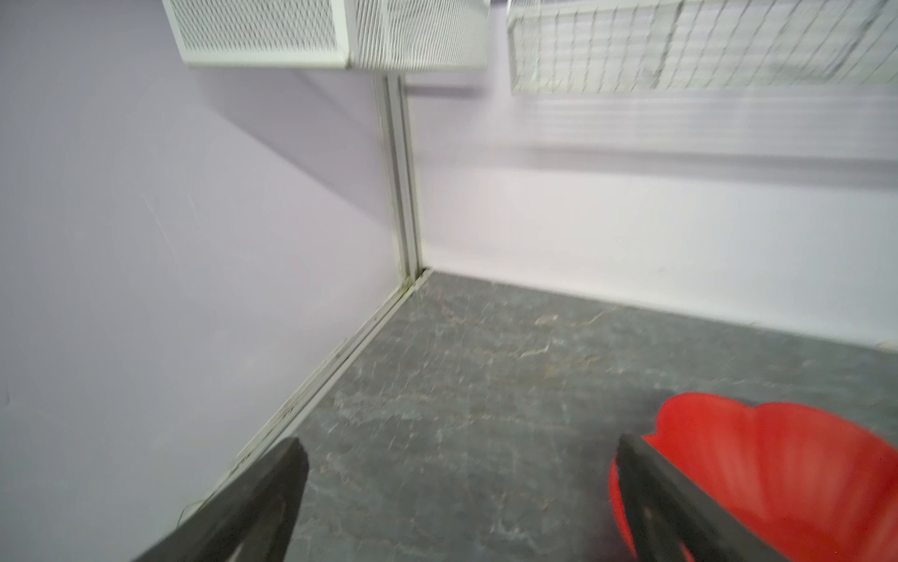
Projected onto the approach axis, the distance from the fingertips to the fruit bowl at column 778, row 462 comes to 9 centimeters.
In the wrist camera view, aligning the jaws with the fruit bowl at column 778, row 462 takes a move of 25 centimeters to the right and 14 centimeters down.
